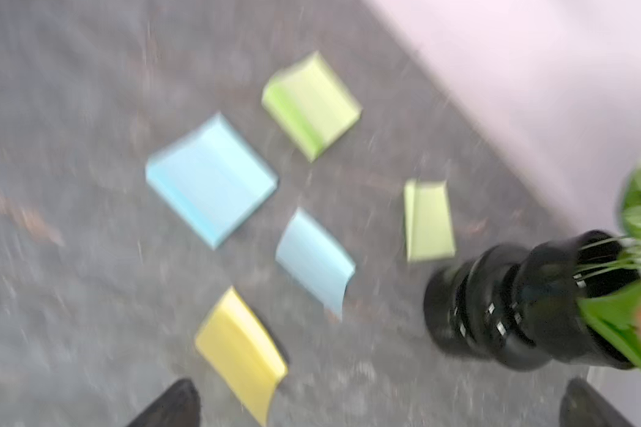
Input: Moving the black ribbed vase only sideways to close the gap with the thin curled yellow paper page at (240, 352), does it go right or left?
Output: left
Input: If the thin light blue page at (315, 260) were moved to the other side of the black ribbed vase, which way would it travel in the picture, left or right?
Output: right
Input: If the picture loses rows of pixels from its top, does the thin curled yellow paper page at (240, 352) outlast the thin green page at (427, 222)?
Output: yes
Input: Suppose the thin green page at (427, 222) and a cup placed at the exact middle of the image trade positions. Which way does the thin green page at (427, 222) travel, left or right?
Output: left
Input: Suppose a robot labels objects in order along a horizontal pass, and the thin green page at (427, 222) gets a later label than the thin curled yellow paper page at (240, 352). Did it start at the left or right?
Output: left
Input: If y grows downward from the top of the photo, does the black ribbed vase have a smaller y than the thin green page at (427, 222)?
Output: no
